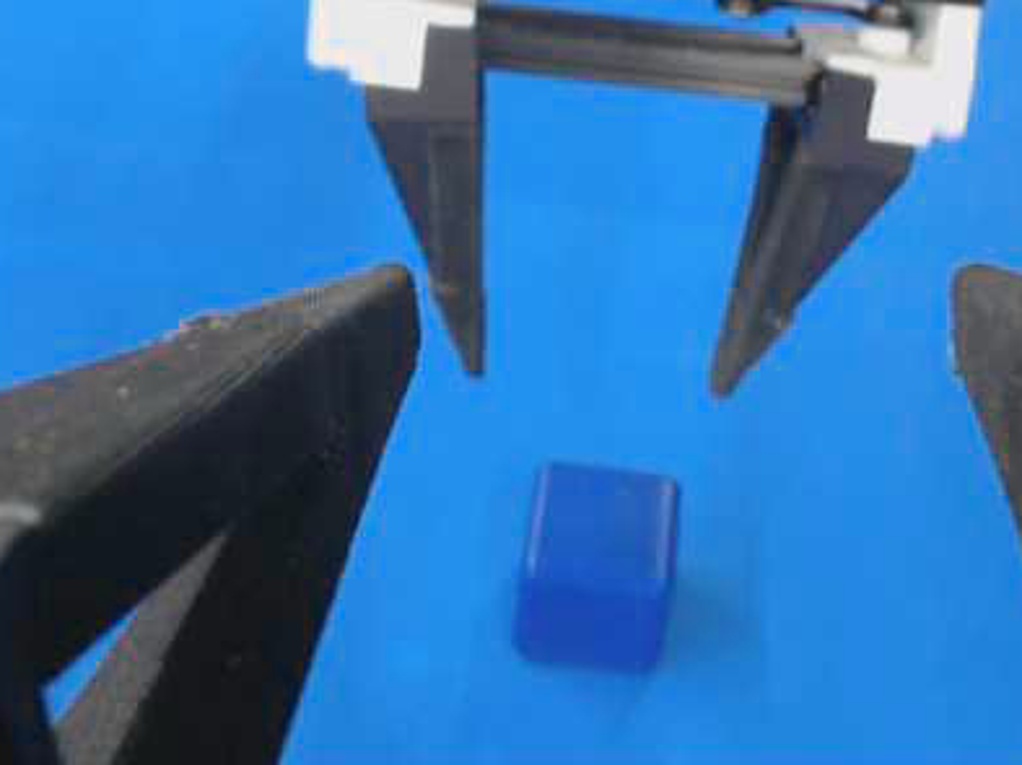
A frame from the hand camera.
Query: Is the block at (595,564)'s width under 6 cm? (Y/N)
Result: Y.
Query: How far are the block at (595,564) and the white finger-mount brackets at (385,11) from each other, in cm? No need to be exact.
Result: 18 cm.
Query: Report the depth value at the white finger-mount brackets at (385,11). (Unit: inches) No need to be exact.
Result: 12 in.
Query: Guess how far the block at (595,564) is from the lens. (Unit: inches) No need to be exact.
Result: 17 in.
